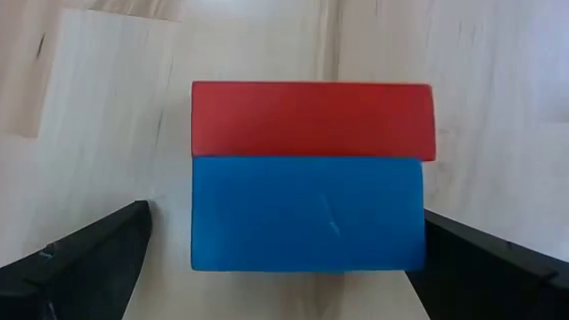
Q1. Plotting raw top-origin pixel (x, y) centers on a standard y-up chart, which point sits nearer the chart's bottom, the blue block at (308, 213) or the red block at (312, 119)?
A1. the red block

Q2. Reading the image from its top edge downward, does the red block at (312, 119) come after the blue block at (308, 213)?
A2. no

